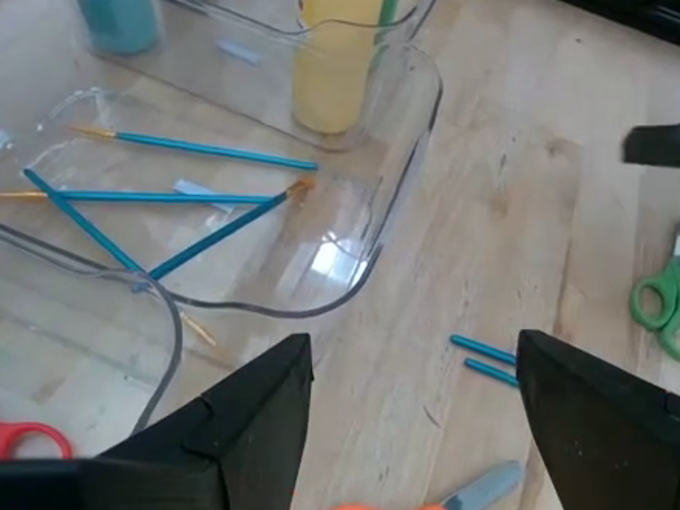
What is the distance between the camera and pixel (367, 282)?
about 30.4 centimeters

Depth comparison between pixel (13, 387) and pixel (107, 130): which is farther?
pixel (107, 130)

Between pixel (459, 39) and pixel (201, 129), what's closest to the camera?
pixel (201, 129)

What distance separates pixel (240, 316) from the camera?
about 28.2 centimeters

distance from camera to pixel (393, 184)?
about 34.7 centimeters

